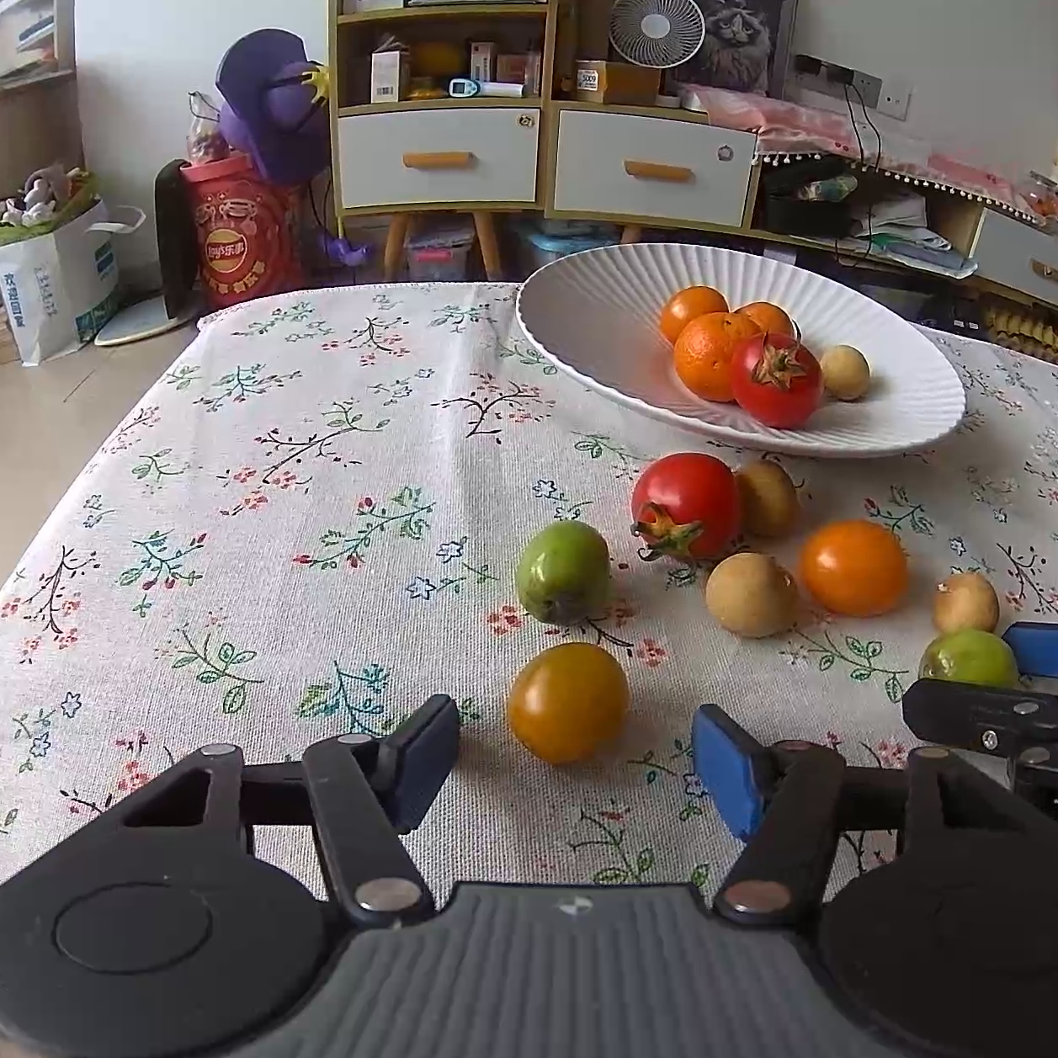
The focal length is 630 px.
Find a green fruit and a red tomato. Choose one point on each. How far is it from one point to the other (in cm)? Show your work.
Green fruit: at (562, 575), depth ≈ 17.8 cm
Red tomato: at (684, 499), depth ≈ 19.5 cm
Gap in the image plane ≈ 4.5 cm
Depth gap = 19.5 - 17.8 = 1.7 cm
Total distance = sqrt(gap in the image plane^2 + depth gap^2) = sqrt(4.5^2 + 1.7^2) = 4.8 cm
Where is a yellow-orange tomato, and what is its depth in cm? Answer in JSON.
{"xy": [853, 564], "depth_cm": 18.6}
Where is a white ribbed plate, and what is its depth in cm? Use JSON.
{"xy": [591, 305], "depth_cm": 29.1}
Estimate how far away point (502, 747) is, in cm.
15.9
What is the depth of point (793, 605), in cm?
18.5
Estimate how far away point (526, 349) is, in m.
0.304
